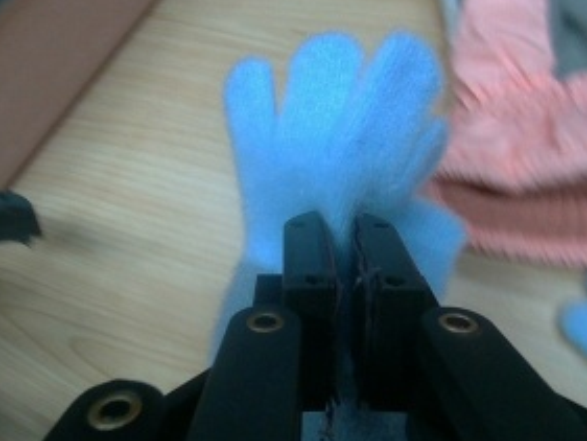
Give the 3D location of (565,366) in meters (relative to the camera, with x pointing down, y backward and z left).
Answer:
(0.055, -0.167, -0.101)

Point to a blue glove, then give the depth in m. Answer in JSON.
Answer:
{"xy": [339, 128], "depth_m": 0.123}

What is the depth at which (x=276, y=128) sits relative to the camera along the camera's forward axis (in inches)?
5.12

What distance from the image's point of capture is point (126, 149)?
0.873ft

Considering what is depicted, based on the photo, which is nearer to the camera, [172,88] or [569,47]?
[569,47]

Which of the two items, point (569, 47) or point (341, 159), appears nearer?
point (341, 159)

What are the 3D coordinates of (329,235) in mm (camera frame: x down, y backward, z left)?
(3, -102, -8)

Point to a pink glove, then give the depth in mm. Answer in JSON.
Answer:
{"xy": [569, 178], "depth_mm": 156}

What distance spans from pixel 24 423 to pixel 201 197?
0.426 feet

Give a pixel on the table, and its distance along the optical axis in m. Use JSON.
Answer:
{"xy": [130, 178], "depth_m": 0.254}

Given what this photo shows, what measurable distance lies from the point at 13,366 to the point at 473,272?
0.694 feet

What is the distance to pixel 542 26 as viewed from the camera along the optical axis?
20.1 centimetres

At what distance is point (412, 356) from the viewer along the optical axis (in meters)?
0.07

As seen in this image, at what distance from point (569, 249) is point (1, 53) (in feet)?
0.94

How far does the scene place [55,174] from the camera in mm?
265

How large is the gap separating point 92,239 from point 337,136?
166 mm

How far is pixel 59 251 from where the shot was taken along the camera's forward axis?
9.29 inches

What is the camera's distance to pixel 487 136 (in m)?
0.17

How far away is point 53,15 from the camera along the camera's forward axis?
10.26 inches

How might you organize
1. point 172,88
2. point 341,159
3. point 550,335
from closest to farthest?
point 341,159 < point 550,335 < point 172,88
